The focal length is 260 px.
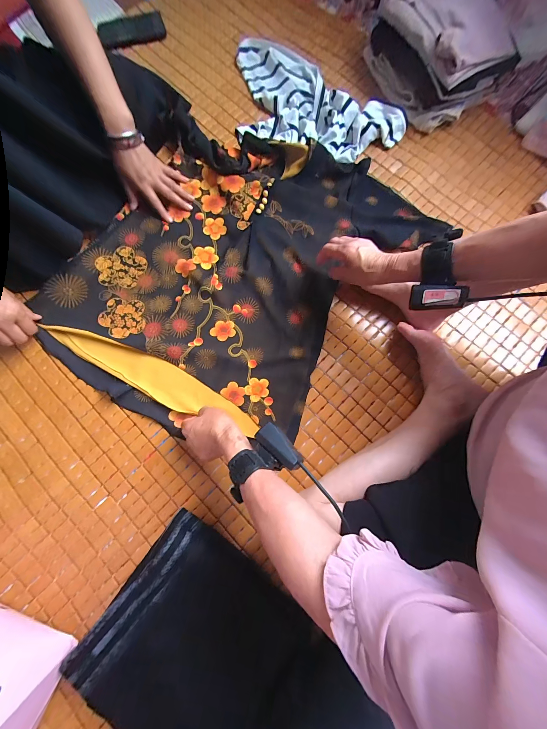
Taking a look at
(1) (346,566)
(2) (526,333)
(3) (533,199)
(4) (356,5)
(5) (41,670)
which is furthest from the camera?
(4) (356,5)

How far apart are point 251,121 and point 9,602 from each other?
1.066 m

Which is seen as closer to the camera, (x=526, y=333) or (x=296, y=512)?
(x=296, y=512)

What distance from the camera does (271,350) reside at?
19.97 inches

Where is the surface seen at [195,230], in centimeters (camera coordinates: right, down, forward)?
(-17.1, -29.3, 57.6)

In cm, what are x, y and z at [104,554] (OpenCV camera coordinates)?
(-28.1, 31.7, 43.8)

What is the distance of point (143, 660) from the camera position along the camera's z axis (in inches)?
14.16

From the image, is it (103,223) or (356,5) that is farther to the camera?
(356,5)

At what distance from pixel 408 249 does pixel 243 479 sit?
0.549m

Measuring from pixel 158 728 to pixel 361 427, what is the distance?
501mm

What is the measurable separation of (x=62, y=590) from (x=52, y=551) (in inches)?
2.45

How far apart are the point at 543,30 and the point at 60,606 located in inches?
57.81

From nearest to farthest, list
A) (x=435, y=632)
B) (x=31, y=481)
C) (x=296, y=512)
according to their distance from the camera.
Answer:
(x=435, y=632) → (x=296, y=512) → (x=31, y=481)

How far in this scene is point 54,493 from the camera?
45.0 cm

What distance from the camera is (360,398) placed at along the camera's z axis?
19.28 inches

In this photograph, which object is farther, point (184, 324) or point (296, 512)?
point (184, 324)

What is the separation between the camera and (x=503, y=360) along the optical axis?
504 millimetres

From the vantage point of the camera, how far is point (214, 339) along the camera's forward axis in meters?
0.518

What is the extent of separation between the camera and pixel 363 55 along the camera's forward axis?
0.681 meters

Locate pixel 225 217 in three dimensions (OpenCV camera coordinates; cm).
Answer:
(-10.7, -32.4, 58.0)

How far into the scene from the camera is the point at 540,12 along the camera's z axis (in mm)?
569

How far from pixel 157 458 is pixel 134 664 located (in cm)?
26.5

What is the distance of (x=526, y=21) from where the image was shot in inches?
23.14
